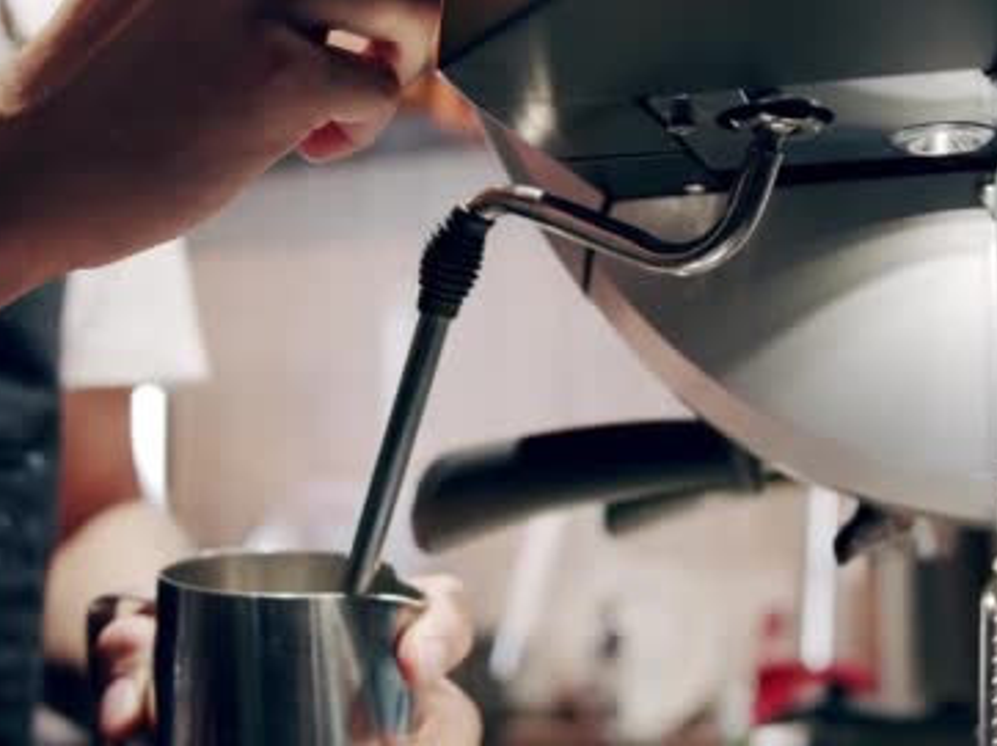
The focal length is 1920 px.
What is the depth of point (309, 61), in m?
0.579
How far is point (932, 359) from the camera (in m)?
0.681
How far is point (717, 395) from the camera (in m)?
0.685
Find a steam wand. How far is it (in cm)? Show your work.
Location: (582, 229)
Edges: (351, 560), (813, 103)
Apparent span = √((813 − 351)² + (560 − 103)²) = 650 px
Actual span ≈ 20.0 cm
Distance from the camera = focal length × actual span / apparent span = 1920 × 20.0 / 650 = 59.1 cm
